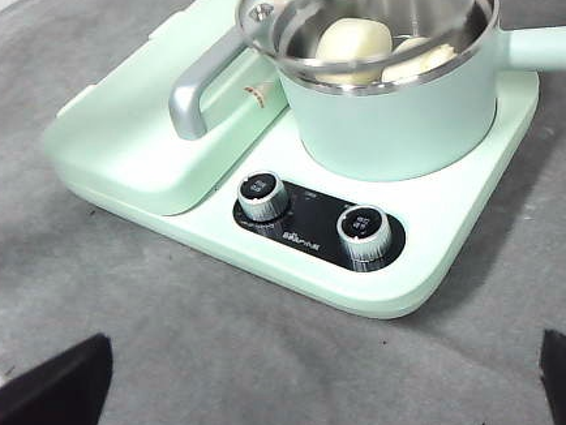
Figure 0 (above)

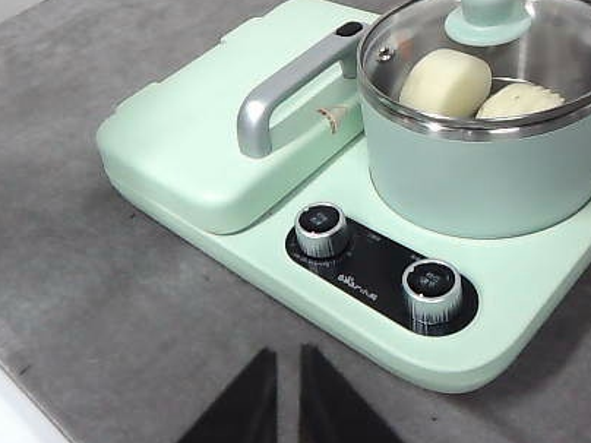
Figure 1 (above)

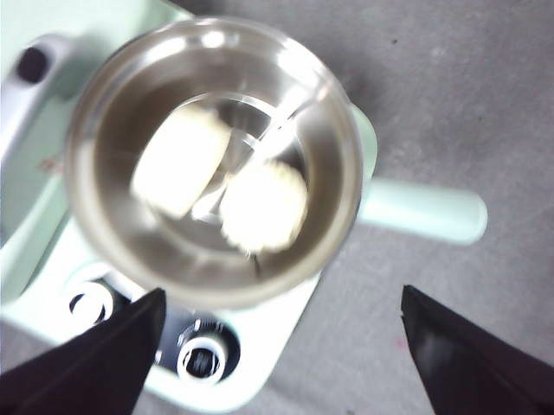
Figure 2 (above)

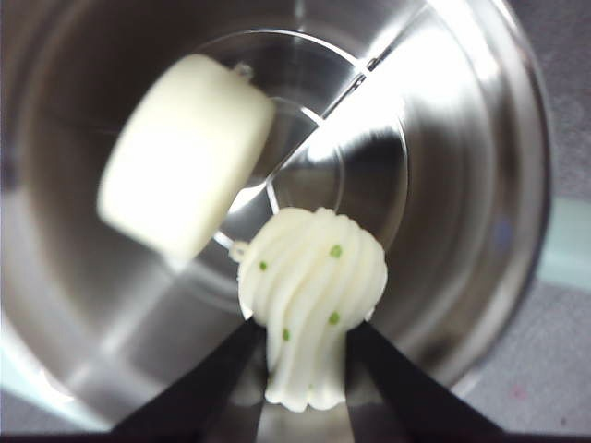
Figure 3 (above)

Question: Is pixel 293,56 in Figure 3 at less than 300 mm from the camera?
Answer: Yes

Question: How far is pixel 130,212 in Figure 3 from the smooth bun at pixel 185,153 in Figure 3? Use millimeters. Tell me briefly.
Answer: Somewhere around 27 mm.

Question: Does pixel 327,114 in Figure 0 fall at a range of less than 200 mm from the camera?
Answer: No

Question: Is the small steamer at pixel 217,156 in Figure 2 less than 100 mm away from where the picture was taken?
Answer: No

